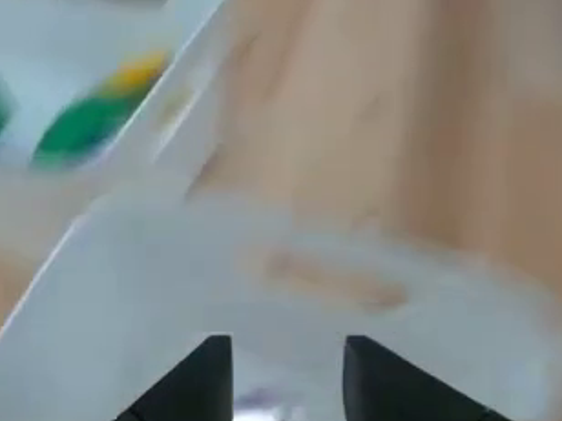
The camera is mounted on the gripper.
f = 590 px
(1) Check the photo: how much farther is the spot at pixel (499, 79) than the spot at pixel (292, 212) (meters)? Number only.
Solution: 0.068
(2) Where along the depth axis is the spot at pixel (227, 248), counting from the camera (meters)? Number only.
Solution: 0.202
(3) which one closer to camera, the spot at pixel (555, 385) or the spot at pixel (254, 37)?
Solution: spot at pixel (555, 385)
